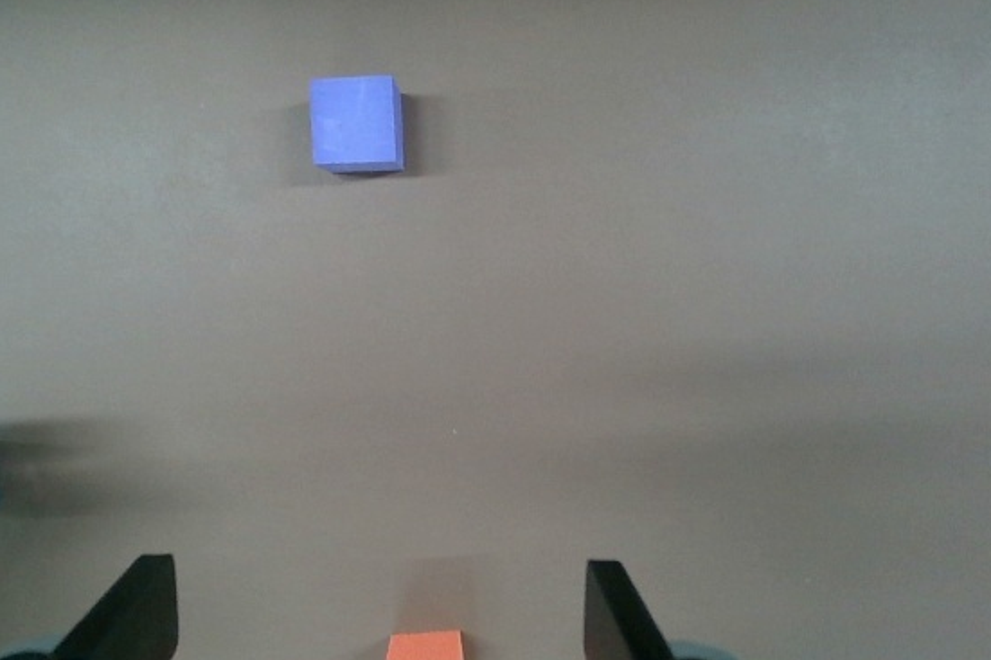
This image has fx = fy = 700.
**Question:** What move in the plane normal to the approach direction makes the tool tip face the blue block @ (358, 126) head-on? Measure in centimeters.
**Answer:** 3.8 cm left / 15.7 cm up.

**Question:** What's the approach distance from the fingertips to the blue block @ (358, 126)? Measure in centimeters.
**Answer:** Approximately 35.1 cm.

